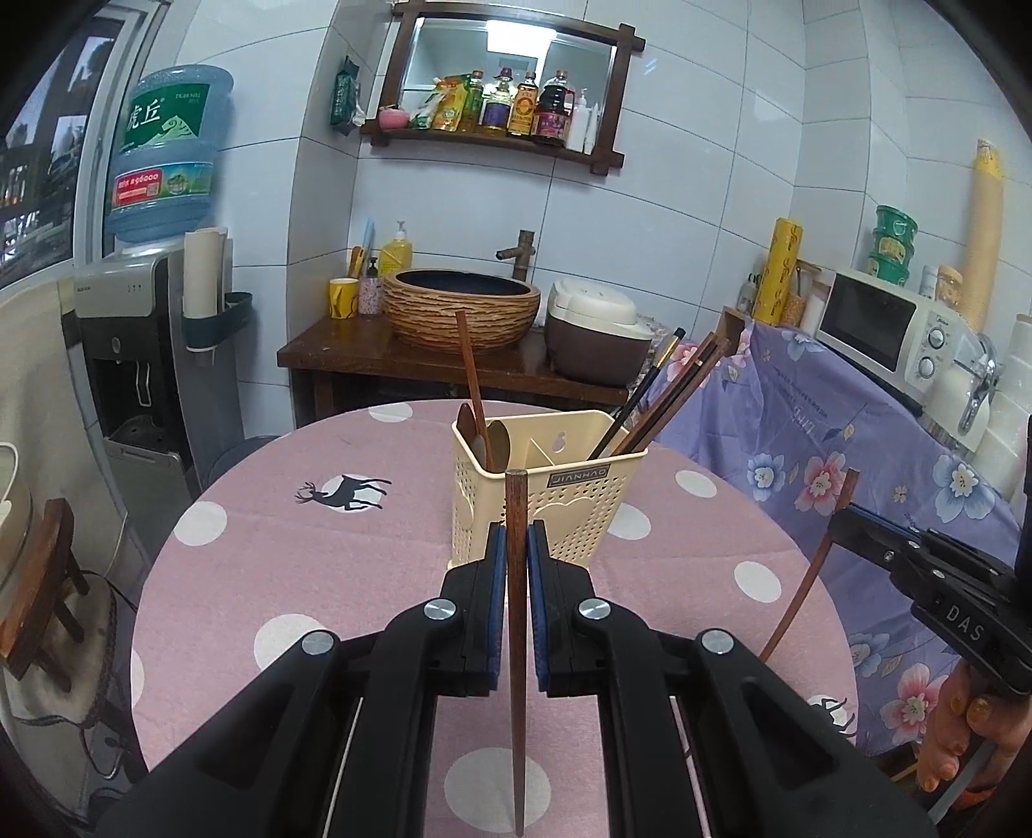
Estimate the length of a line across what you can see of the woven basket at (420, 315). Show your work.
Real size ≈ 33.3 cm
Edges: (384, 311), (532, 322)
Size in pixels = √((532 − 384)² + (322 − 311)²) = 148 px
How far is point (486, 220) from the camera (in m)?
1.045
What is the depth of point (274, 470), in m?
0.415
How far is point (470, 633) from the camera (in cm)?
7.1
